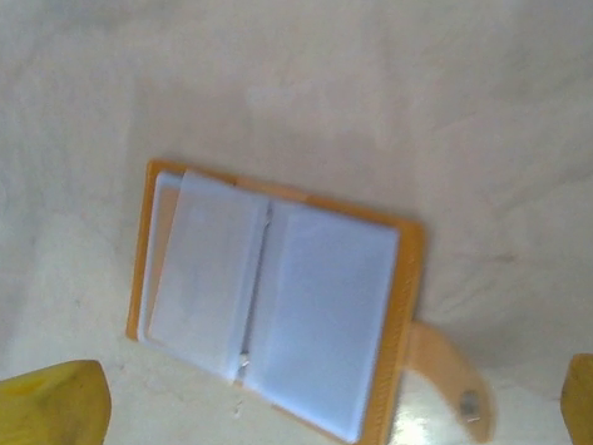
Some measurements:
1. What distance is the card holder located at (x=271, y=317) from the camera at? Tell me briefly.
Close to 23.6 centimeters.
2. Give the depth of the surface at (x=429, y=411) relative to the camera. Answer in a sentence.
It's roughly 20.5 centimeters from the lens.
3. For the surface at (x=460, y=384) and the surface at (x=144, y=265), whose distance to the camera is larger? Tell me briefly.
Farther: the surface at (x=144, y=265)
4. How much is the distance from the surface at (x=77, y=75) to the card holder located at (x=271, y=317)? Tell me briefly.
~20.4 centimeters
